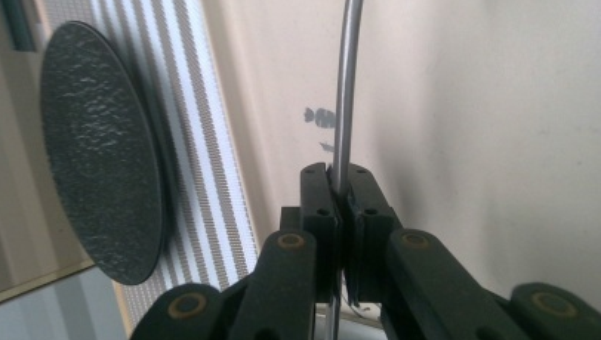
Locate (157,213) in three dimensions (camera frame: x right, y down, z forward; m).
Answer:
(-0.097, 0.030, 0.217)

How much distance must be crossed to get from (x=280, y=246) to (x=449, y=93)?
0.259ft

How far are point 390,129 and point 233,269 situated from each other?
0.138 m

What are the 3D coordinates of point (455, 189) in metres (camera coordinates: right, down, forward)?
(0.055, 0.007, 0.113)

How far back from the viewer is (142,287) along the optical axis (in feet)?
0.989

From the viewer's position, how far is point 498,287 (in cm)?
11.1

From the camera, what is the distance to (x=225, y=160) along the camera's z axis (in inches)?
7.40

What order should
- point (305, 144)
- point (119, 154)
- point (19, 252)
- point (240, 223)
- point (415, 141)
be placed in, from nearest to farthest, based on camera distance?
point (415, 141) → point (305, 144) → point (240, 223) → point (119, 154) → point (19, 252)

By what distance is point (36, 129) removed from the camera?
44.08 inches

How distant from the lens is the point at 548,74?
9.2 cm

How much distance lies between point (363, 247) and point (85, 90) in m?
0.281

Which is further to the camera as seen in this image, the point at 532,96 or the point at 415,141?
the point at 415,141

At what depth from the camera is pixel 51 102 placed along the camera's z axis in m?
0.290

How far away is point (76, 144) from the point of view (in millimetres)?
296

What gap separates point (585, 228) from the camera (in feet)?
0.306

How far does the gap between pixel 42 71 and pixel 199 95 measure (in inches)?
7.50

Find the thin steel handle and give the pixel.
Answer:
(344, 105)

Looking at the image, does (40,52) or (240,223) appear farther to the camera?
(40,52)
